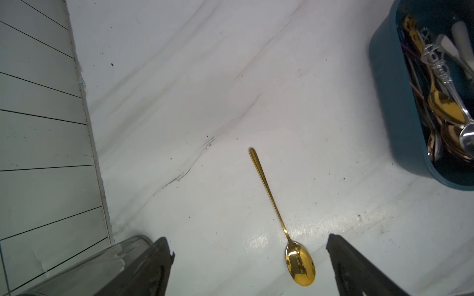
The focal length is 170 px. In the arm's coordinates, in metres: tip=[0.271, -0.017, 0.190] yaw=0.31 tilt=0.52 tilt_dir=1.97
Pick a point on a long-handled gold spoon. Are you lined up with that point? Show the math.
Long-handled gold spoon: pixel (269, 195)
Going straight down, the gripper lands at: (250, 186)
Error right in the image ~ 0.031 m
Error up in the image ~ -0.013 m
Image right, in the arm's axes = (cos(yaw), sin(yaw)) = (cos(0.31), sin(0.31)) = (0.952, 0.305)
Image up, in the arm's axes = (-sin(yaw), cos(yaw)) = (-0.305, 0.952)
Move = error right * image right + error up * image up = 0.031 * (0.952, 0.305) + (-0.013) * (-0.305, 0.952) = (0.033, -0.003) m
Goal = tip + move = (0.271, -0.017) + (0.033, -0.003) = (0.304, -0.020) m
Length of the move = sqrt(0.033**2 + (-0.003)**2) = 0.033 m
Lined up (within 0.02 m)? 0.033 >= 0.02, so no
